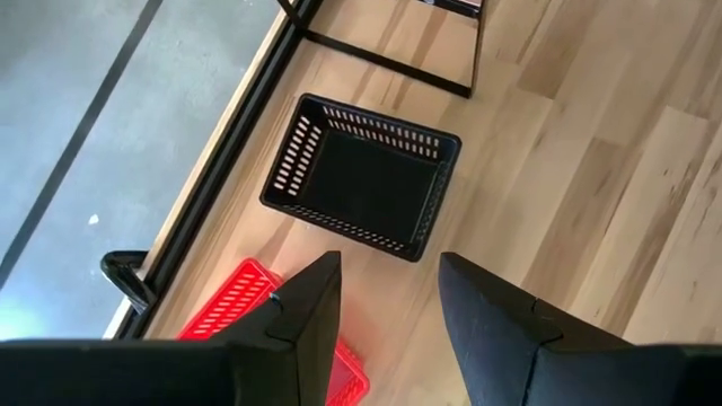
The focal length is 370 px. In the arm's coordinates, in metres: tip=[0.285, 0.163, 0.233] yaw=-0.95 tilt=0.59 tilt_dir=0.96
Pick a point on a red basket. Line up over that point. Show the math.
Red basket: at (249, 285)
Where the gripper would land: (433, 277)
Error right in the picture ≈ -0.176 m
Error up in the picture ≈ -0.008 m
Picture right, in the arm's axes = (cos(yaw), sin(yaw)) = (cos(-0.95), sin(-0.95)) = (0.582, -0.813)
Picture up, in the arm's axes = (-sin(yaw), cos(yaw)) = (0.813, 0.582)
Move = error right · picture right + error up · picture up = -0.176 · (0.582, -0.813) + (-0.008) · (0.813, 0.582) = (-0.109, 0.138) m
New position = tip + move = (0.285, 0.163) + (-0.109, 0.138) = (0.176, 0.301) m
Length of the move = √((-0.109)² + 0.138²) = 0.176 m
Lined up already (within 0.02 m)? 0.176 ≥ 0.02, so no
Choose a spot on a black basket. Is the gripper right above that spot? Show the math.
Black basket: at (359, 176)
Where the gripper would land: (433, 277)
Error right in the picture ≈ -0.072 m
Error up in the picture ≈ 0.103 m
Picture right, in the arm's axes = (cos(yaw), sin(yaw)) = (cos(-0.95), sin(-0.95)) = (0.582, -0.813)
Picture up, in the arm's axes = (-sin(yaw), cos(yaw)) = (0.813, 0.582)
Move = error right · picture right + error up · picture up = -0.072 · (0.582, -0.813) + 0.103 · (0.813, 0.582) = (0.042, 0.118) m
New position = tip + move = (0.285, 0.163) + (0.042, 0.118) = (0.327, 0.281) m
Length of the move = √(0.042² + 0.118²) = 0.125 m
Lined up (within 0.02 m)? 0.125 ≥ 0.02, so no
